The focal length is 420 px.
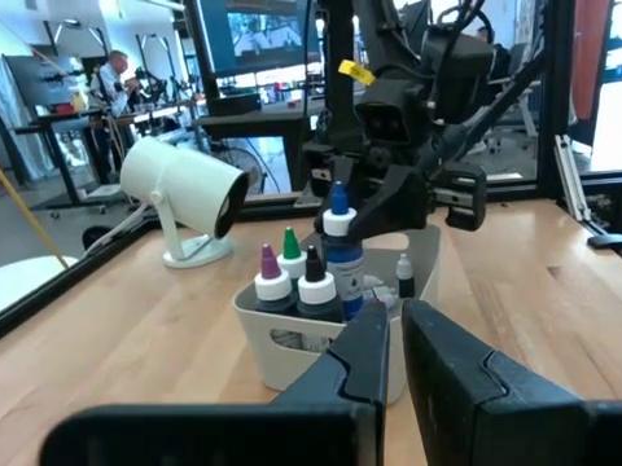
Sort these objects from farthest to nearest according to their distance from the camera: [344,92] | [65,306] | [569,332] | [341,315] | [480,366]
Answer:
1. [344,92]
2. [65,306]
3. [569,332]
4. [341,315]
5. [480,366]

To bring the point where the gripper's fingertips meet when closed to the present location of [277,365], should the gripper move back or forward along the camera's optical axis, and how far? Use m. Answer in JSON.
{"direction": "forward", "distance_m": 0.217}

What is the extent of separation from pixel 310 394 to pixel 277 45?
152.4 centimetres

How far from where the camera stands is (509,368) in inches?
2.55

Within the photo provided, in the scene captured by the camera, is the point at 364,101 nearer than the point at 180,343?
Yes

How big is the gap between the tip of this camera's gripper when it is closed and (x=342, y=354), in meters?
0.04

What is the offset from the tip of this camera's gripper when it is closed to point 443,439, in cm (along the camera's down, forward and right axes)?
(1.7, -3.5, 0.3)

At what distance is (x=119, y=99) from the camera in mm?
3946

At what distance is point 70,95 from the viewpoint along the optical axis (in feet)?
12.64

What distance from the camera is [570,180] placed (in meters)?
0.60

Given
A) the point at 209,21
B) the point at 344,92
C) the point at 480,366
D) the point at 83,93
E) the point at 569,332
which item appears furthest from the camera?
the point at 83,93

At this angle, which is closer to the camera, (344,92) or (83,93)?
(344,92)

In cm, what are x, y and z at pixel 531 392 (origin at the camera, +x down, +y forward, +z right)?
(2.3, 5.7, 3.2)

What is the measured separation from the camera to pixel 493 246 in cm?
53.6

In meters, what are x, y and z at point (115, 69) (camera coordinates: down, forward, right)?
(-1.505, 4.038, -1.777)

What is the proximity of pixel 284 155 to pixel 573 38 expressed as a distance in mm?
773

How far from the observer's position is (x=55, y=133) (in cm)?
374.2

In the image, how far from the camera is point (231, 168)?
23.59 inches

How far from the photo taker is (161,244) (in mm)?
726

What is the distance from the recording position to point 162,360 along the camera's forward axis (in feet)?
1.36

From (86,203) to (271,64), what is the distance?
3.12 m

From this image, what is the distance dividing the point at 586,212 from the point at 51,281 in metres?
0.76

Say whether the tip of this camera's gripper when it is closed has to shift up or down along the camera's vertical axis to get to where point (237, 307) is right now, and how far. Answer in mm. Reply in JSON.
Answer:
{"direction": "down", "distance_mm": 35}

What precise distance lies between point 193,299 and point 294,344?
0.821 feet

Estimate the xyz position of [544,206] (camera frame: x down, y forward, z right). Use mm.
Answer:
(-43, 637, 375)

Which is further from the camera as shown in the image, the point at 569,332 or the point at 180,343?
the point at 180,343

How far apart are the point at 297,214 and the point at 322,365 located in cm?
69.0
